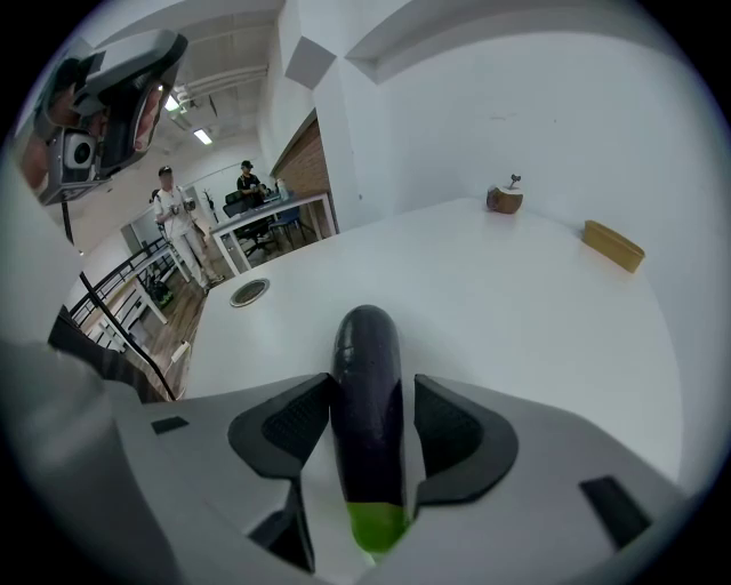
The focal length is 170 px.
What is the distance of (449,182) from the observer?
60.5cm

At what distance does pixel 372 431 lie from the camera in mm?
78

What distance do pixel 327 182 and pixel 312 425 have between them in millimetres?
2169

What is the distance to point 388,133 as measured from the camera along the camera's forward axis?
706 millimetres

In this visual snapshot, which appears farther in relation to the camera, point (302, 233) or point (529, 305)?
point (302, 233)

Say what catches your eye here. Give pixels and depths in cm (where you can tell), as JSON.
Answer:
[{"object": "white worktop", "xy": [503, 309], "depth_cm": 15.3}, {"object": "flat yellow box", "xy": [613, 246]}, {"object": "eggplant", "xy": [368, 342], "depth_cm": 10.3}]

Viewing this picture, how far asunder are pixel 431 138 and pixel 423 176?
173 mm

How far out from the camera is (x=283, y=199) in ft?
5.416

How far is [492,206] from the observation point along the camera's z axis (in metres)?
0.394

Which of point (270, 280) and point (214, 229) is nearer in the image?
point (270, 280)

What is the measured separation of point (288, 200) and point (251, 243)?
2.081 metres

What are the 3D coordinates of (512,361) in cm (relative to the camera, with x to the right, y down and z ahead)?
(11.6, 5.7, 11.0)

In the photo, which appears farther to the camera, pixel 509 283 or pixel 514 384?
pixel 509 283

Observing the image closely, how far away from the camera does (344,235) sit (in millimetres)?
365

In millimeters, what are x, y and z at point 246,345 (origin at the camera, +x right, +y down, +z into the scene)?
(-135, 60, 161)

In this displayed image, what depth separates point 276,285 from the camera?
0.812 feet

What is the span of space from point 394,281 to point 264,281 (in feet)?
0.688

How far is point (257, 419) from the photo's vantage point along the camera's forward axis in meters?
0.049
